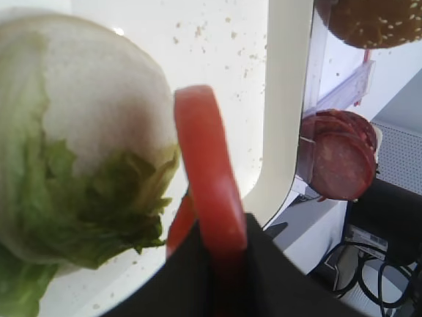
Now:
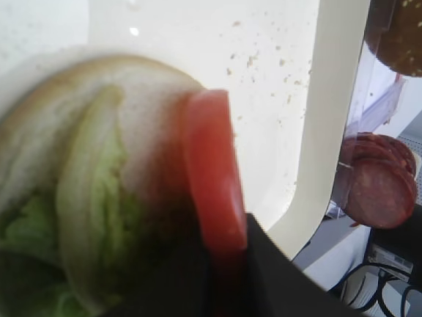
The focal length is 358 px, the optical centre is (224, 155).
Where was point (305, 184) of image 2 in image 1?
[271, 160]
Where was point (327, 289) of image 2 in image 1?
[306, 272]
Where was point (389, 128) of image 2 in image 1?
[359, 110]
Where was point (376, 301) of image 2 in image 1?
[357, 282]
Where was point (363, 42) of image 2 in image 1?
[314, 16]
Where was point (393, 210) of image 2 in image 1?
[353, 182]
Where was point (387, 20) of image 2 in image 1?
out of view
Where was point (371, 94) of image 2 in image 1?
[338, 74]
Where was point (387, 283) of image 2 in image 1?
[367, 264]
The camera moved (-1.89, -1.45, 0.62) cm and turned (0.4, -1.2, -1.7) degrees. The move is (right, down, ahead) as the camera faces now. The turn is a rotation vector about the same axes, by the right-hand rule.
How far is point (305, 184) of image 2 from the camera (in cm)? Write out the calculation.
Match in image 1: (271, 160)
Lens distortion: small
With the camera's turn undone = (271, 160) rotated by (-0.4, 1.2, 1.7) degrees = (278, 164)
Parallax in x = 278 - 305 = -27 px
Pixels from centre = 278 - 224 = 54 px
Depth = (focal length × move right - pixels from centre × move ahead) / parallax = (358 × (-1.89) - 54 × 0.62) / (-27) = (-676.62 - 33.48) / (-27) = -710.1 / (-27) = 26.3 cm
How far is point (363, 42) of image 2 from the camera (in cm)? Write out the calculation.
Match in image 1: (314, 16)
Lens distortion: small
With the camera's turn undone = (314, 16) rotated by (-0.4, 1.2, 1.7) degrees = (326, 21)
Parallax in x = 326 - 363 = -37 px
Pixels from centre = 326 - 224 = 102 px
Depth = (focal length × move right - pixels from centre × move ahead) / parallax = (358 × (-1.89) - 102 × 0.62) / (-37) = (-676.62 - 63.24) / (-37) = -739.86 / (-37) = 20.0 cm
